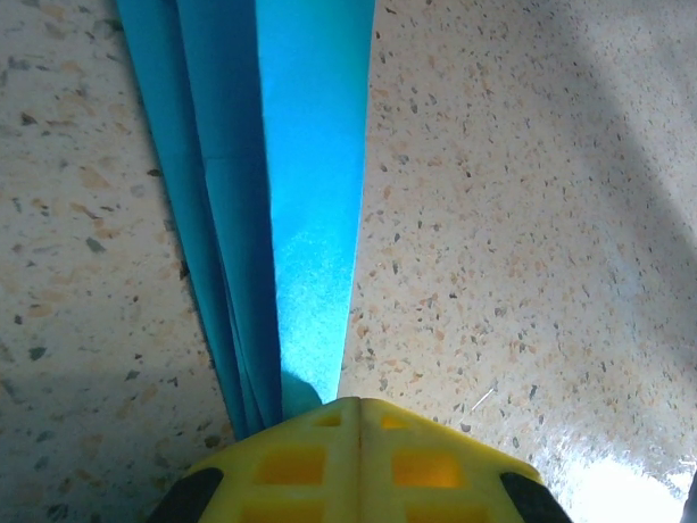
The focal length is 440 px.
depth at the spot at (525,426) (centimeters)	13.5
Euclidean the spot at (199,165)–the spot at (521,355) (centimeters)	11.2
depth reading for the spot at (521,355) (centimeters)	14.0
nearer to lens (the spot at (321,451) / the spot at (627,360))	spot at (321,451)
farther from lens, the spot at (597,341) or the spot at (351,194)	spot at (597,341)
